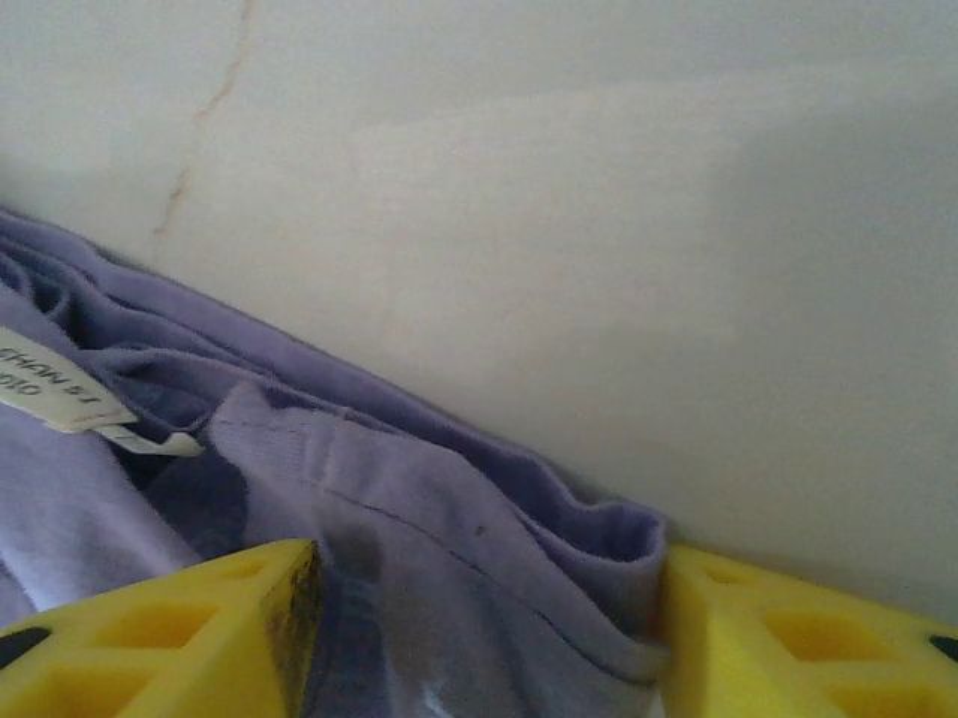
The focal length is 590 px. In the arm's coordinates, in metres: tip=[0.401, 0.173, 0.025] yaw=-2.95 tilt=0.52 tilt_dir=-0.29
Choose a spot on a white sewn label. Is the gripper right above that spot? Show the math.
White sewn label: at (41, 382)
Where the gripper would land: (484, 569)
Error right in the picture ~ -0.075 m
Error up in the picture ~ 0.027 m
Picture right, in the arm's axes = (cos(yaw), sin(yaw)) = (cos(-2.95), sin(-2.95)) = (-0.982, -0.190)
Picture up, in the arm's axes = (-sin(yaw), cos(yaw)) = (0.190, -0.982)
Move = error right * picture right + error up * picture up = -0.075 * (-0.982, -0.190) + 0.027 * (0.190, -0.982) = (0.079, -0.012) m
Target = tip + move = (0.401, 0.173) + (0.079, -0.012) = (0.480, 0.161) m
Length of the move = sqrt(0.079**2 + (-0.012)**2) = 0.080 m
Lined up (within 0.02 m)? 0.080 >= 0.02, so no
